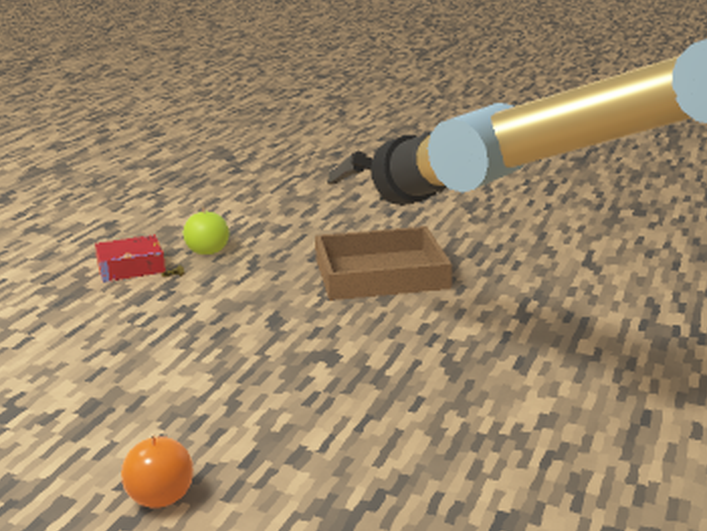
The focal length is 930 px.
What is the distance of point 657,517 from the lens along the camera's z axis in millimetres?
793

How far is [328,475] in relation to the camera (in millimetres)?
858

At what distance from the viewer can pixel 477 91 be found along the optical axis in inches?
84.79

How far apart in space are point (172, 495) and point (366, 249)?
1.869ft

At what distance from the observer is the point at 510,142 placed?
0.770 metres

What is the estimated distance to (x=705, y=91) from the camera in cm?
68.3

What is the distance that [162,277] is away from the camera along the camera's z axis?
1249 mm

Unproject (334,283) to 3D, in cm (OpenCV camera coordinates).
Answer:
(-2.4, 2.2, 117.3)

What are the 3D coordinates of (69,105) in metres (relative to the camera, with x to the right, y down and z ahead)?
(-0.639, -0.361, 2.097)

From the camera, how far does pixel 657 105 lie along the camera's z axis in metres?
0.709

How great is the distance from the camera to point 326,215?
1453 millimetres

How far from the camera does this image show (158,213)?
147.5cm

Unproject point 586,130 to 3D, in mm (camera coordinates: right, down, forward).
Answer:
(188, -109, 741)
